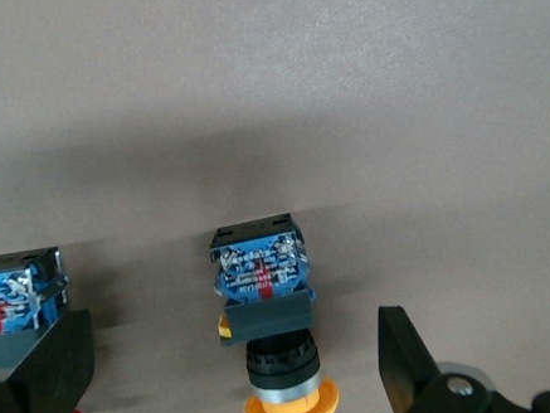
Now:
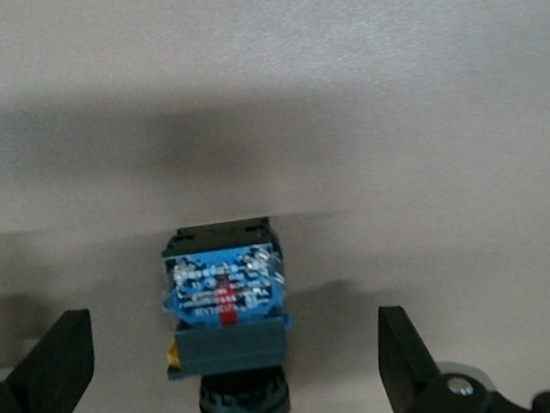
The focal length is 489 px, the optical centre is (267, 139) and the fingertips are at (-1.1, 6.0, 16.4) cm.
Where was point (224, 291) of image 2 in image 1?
[261, 271]
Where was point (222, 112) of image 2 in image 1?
[245, 132]
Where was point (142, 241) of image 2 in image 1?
[190, 239]
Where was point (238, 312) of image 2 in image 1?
[273, 288]
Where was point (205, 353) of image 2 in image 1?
[249, 322]
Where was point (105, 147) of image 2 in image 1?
[154, 167]
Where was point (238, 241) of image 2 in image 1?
[268, 231]
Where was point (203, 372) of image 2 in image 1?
[248, 337]
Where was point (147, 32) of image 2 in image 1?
[182, 72]
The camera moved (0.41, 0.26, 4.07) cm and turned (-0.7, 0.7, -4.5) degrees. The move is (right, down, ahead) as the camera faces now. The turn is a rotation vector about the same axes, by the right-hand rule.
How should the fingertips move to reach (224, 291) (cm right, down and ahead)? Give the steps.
In image 1: (261, 271)
Lens distortion: small
Without the rotation = (261, 271) rotated by (0.7, -0.7, 4.5) degrees = (245, 264)
Parallax in y = 264 − 291 = -27 px
Pixels from centre = 264 − 139 = 125 px
Depth = (focal length × move down − pixels from centre × move ahead) / parallax = (489 × 0.26 − 125 × 4.07) / (-27) = (127.14 − 508.75) / (-27) = -381.61 / (-27) = 14.1 cm
Right of the camera = (x − centre x) × depth / focal length = (224 − 267) × 14.1 / 489 = -1.2 cm
Down from the camera = (y − centre y) × depth / focal length = (291 − 139) × 14.1 / 489 = 4.4 cm
Offset = (right, down, depth) − fingertips = (-1.2, 4.4, 14.1) − (-1.1, 6.0, 16.4) = (-0.1, -1.6, -2.3) cm
Is that point where the fingertips would close? no
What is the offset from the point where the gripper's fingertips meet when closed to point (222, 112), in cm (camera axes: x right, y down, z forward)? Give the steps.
In image 1: (245, 132)
Lens distortion: small
Without the rotation = (245, 132) rotated by (0.7, -0.7, 4.5) degrees = (240, 124)
Parallax in x = 240 − 222 = 18 px
Pixels from centre = 240 − 267 = -27 px
Depth = (focal length × move right − pixels from centre × move ahead) / parallax = (489 × 0.41 − (-27) × 4.07) / 18 = (200.49 − (-109.89)) / 18 = 310.38 / 18 = 17.2 cm
Right of the camera = (x − centre x) × depth / focal length = (222 − 267) × 17.2 / 489 = -1.6 cm
Down from the camera = (y − centre y) × depth / focal length = (112 − 139) × 17.2 / 489 = -0.9 cm
Offset = (right, down, depth) − fingertips = (-1.6, -0.9, 17.2) − (-1.1, 6.0, 16.4) = (-0.5, -6.9, 0.8) cm
Is that point where the fingertips would close? no
